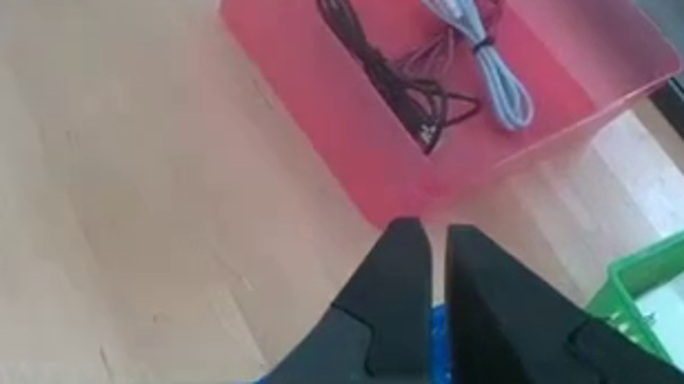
Query: Which of the spot at x=260, y=285 and the spot at x=494, y=72 is at the greater distance from the camera? Tell me briefly.
Result: The spot at x=494, y=72.
Query: the spot at x=161, y=216 further than 66 centimetres from cam
True or false?
Result: false
Query: Can you tell how far the spot at x=267, y=274 is from the camera (cm)? Answer in a sentence.
Result: I'd estimate 32.8 centimetres.
Query: Quick one: depth of the spot at x=263, y=200 (cm)? Answer in a sentence.
Result: The depth is 34.9 centimetres.
Query: How far away from the viewer does the spot at x=9, y=89 sit (cm)? Tell me briefly.
Result: Around 32.6 centimetres.
Query: For this image, determine the depth of the spot at x=98, y=167. Answer in cm. Tell me briefly.
Result: Looks like 32.3 centimetres.
